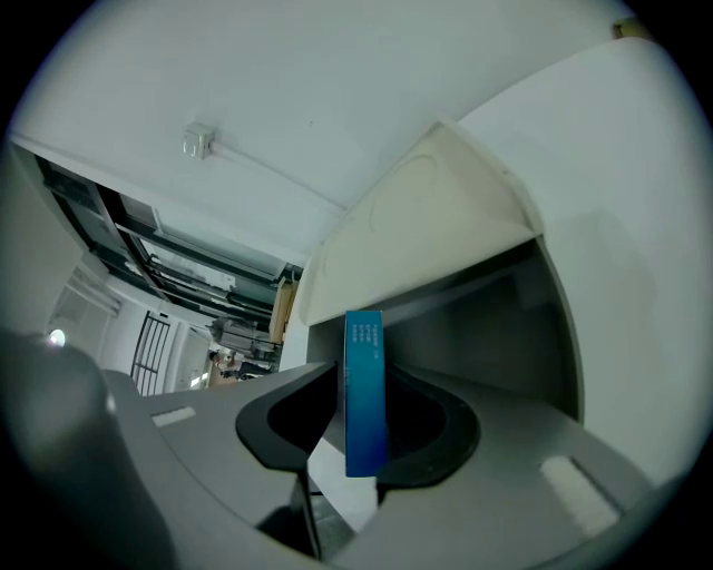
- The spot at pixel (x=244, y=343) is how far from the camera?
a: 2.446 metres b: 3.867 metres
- a
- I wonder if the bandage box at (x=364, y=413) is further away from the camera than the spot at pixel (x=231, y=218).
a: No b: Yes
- a
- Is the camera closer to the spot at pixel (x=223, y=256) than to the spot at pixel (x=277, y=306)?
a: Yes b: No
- b
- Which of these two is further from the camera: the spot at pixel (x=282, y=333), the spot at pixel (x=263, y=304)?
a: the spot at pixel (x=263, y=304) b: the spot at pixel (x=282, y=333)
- a
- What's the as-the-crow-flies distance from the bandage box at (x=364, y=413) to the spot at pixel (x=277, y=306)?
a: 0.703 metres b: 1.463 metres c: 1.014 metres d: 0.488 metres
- a
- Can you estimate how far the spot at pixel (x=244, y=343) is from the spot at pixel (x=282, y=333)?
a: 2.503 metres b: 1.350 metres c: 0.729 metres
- a
